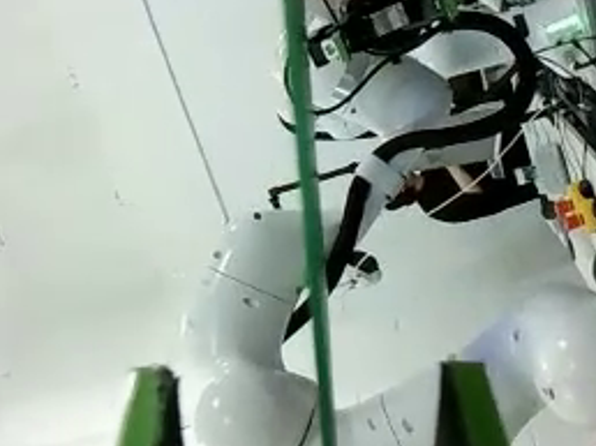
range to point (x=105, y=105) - 516.8cm
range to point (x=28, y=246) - 553.1cm
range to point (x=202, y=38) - 502.9cm
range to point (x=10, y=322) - 573.6cm
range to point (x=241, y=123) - 527.0cm
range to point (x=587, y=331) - 70.9cm
